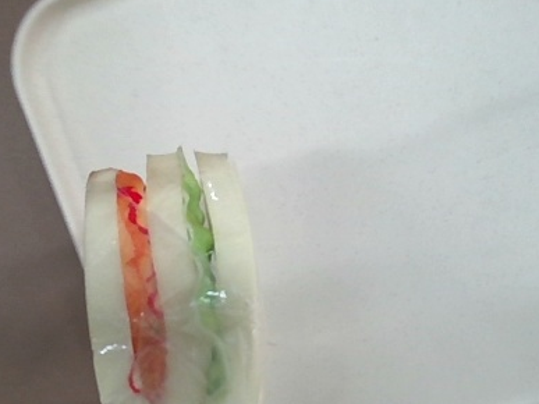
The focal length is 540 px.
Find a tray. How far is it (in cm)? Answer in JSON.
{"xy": [454, 194], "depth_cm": 24.6}
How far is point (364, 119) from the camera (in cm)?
24.2
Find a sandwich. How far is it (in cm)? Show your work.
Location: (173, 389)
Endpoints: (98, 387), (259, 373)
Apparent span = sqrt((259 - 98)^2 + (387 - 373)^2) = 162 px
Actual span: about 4.1 cm
Depth = focal length * actual span / apparent span = 540 * 4.1 / 162 = 13.7 cm
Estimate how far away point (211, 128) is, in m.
0.247
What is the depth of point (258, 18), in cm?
23.5
